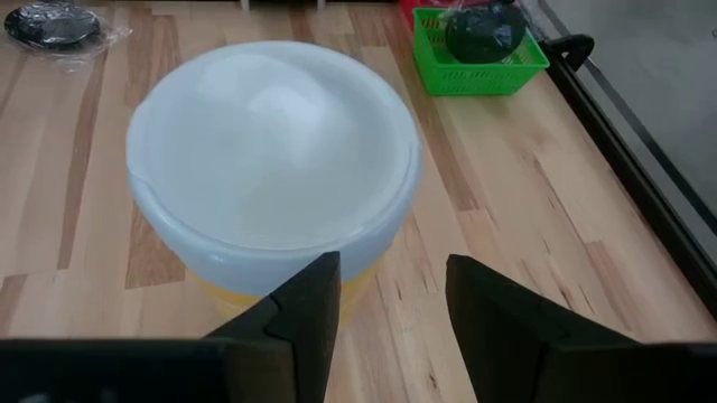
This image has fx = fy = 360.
Q: What is the lateral distance, with direction, from the gripper tips to the green tray seen at <452, 77>? Round it.
A: right: 10 centimeters
Q: Approach-axis distance from fingertips to the green tray seen at <452, 77>, please. Round it.
A: 37 centimeters
Q: Seen from my wrist camera, is the green tray seen at <452, 77> above or below my line, and how far? Round it.
A: up: 4 centimeters
